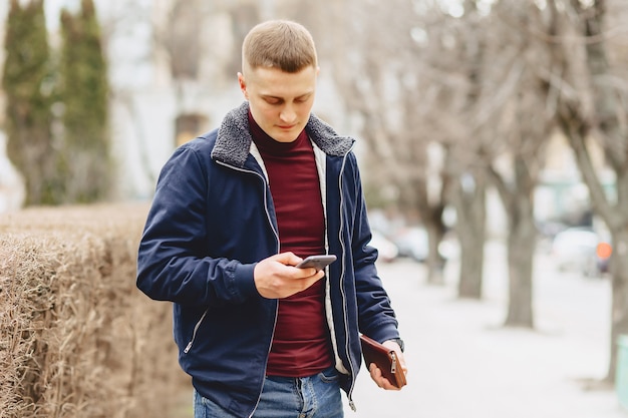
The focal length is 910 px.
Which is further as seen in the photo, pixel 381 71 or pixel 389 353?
pixel 381 71

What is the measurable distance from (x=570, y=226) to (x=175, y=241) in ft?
173

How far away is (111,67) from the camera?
2522 centimetres

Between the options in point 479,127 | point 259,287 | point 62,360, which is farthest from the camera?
point 479,127

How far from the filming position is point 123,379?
5805 mm

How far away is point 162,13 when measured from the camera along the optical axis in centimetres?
2686

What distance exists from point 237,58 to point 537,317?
625 inches

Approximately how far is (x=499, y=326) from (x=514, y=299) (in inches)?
22.7

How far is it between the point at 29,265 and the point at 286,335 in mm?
1311

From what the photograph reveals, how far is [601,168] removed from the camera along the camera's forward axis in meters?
42.8

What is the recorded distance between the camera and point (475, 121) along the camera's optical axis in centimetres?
1434

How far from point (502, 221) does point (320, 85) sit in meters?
21.8

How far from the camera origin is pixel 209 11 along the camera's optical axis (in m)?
25.8

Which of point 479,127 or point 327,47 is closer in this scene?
point 479,127

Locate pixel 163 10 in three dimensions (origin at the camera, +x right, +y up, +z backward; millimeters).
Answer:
(-4478, 5891, -26938)

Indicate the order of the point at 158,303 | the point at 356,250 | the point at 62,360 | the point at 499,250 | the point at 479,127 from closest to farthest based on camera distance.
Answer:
the point at 356,250 → the point at 62,360 → the point at 158,303 → the point at 479,127 → the point at 499,250

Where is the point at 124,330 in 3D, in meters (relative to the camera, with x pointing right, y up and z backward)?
(-1.22, -0.78, -5.86)

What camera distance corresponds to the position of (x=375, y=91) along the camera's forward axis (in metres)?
23.2

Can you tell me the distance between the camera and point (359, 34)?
69.6ft

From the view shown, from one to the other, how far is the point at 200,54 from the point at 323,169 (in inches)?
969

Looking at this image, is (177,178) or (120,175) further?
(120,175)

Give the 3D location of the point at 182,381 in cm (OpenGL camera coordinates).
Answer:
(-129, -168, -887)

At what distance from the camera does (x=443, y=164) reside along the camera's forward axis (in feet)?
74.8
